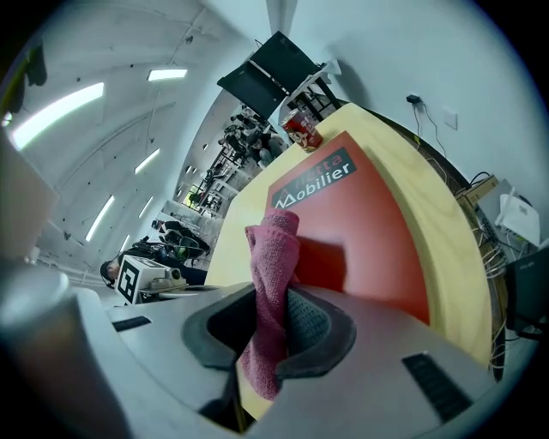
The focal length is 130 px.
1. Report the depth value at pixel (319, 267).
10.7 centimetres.
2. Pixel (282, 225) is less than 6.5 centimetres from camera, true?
No.
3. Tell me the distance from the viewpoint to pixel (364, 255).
8.2 centimetres.
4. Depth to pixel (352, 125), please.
20.0 centimetres.
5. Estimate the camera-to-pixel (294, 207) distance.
16.9 centimetres.
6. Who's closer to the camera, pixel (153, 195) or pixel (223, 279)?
Pixel (223, 279).
